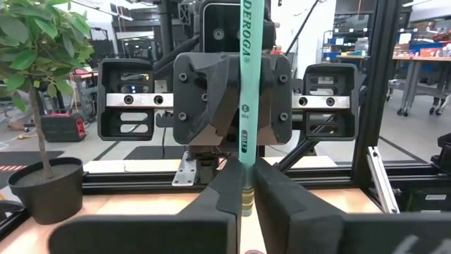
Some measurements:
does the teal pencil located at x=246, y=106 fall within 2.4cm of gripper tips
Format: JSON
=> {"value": false}
